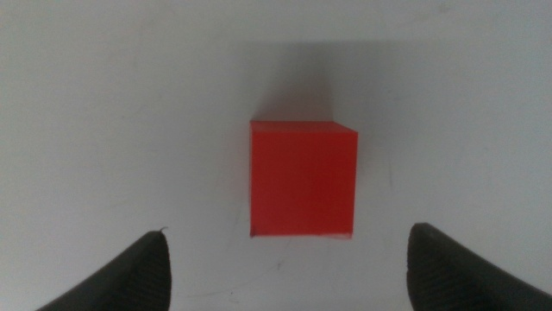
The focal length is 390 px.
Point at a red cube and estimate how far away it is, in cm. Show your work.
Position in the image: (302, 177)
Endpoints: (250, 179), (355, 179)
Span in pixels = 355 - 250 = 105 px
True span: about 4.7 cm
Distance from the camera = focal length * true span / span in pixels = 390 * 4.7 / 105 = 17.5 cm
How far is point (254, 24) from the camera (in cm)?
21.3
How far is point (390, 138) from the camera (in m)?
0.23
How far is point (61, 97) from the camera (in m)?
0.21
